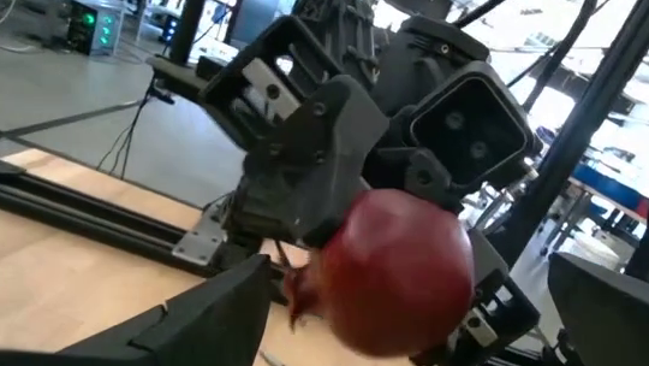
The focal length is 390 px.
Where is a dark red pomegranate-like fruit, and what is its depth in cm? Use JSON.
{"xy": [385, 283], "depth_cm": 9.2}
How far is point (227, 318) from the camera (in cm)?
8.1
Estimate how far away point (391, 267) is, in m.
0.09
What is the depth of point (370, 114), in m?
0.15
